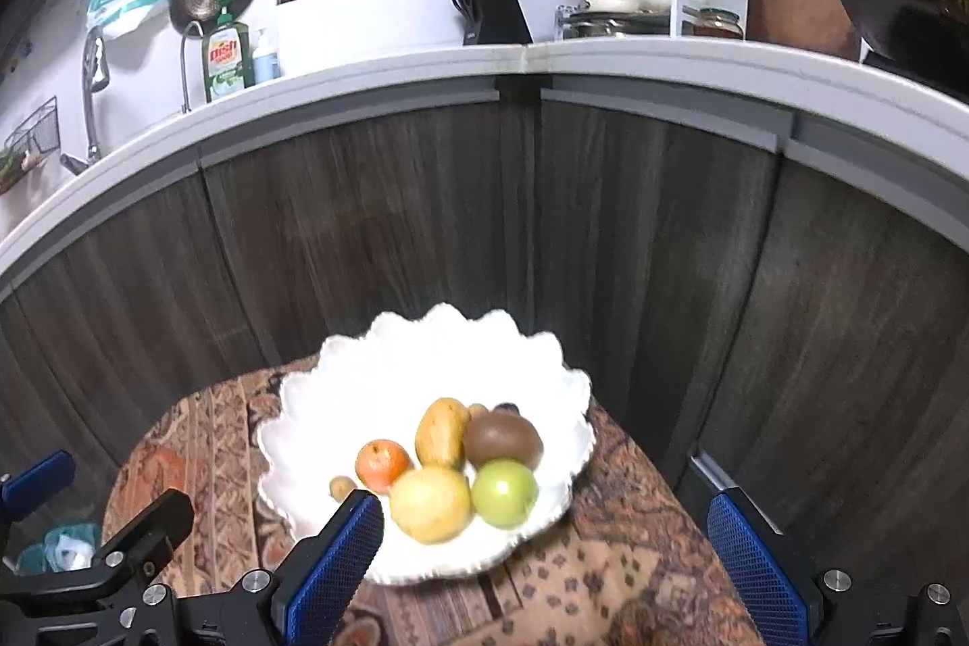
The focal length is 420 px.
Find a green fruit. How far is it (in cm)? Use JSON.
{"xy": [503, 491], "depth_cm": 28.1}
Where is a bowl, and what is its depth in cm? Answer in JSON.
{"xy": [368, 387], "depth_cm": 39.5}
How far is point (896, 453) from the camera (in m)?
0.213
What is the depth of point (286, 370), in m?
0.449
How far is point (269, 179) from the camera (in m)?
0.386
